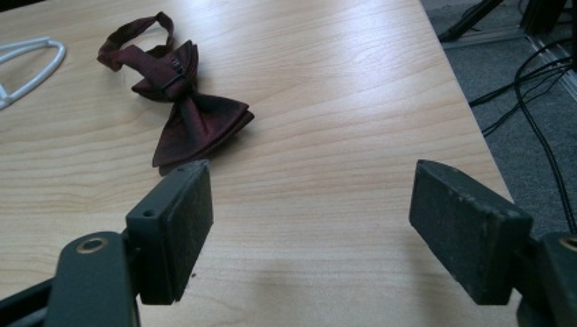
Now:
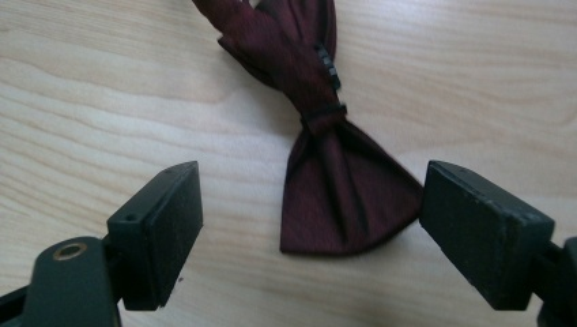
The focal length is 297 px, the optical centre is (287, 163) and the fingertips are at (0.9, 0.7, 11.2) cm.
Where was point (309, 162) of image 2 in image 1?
[176, 123]
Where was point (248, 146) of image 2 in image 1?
[149, 136]
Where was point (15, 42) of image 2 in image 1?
[12, 134]
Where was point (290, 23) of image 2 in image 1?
[168, 61]
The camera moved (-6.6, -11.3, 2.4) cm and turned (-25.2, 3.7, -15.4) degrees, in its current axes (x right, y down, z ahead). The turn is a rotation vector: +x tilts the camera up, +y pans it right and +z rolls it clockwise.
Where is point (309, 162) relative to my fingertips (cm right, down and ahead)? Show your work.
Same point in image 1: (176, 123)
Lens distortion: small
With the camera's turn undone = (176, 123) rotated by (25.2, -3.7, 15.4) degrees = (166, -72)
Parallax in y = -72 - 162 = -234 px
Pixels from centre = -72 - 163 = -235 px
Depth = (focal length × move down - pixels from centre × move ahead) / parallax = (297 × (-11.3) - (-235) × 2.4) / (-234) = (-3356.1 - (-564)) / (-234) = -2792.1 / (-234) = 11.9 cm
Right of the camera = (x - centre x) × depth / focal length = (309 - 287) × 11.9 / 297 = 0.9 cm
Down from the camera = (y - centre y) × depth / focal length = (162 - 163) × 11.9 / 297 = 0.0 cm
Offset = (right, down, depth) - fingertips = (0.9, 0.0, 11.9) - (0.9, 0.7, 11.2) = (0.0, -0.7, 0.7) cm
Would closing now pinch that exact spot? maybe
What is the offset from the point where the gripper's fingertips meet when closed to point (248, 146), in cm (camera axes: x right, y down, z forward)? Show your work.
Same point in image 1: (149, 136)
Lens distortion: small
With the camera's turn undone = (149, 136) rotated by (25.2, -3.7, 15.4) degrees = (131, -65)
Parallax in y = -65 - 146 = -211 px
Pixels from centre = -65 - 163 = -228 px
Depth = (focal length × move down - pixels from centre × move ahead) / parallax = (297 × (-11.3) - (-228) × 2.4) / (-211) = (-3356.1 - (-547.2)) / (-211) = -2808.9 / (-211) = 13.3 cm
Right of the camera = (x - centre x) × depth / focal length = (248 - 287) × 13.3 / 297 = -1.7 cm
Down from the camera = (y - centre y) × depth / focal length = (146 - 163) × 13.3 / 297 = -0.8 cm
Offset = (right, down, depth) - fingertips = (-1.7, -0.8, 13.3) - (0.9, 0.7, 11.2) = (-2.6, -1.5, 2.1) cm
Would closing now pinch that exact spot? no
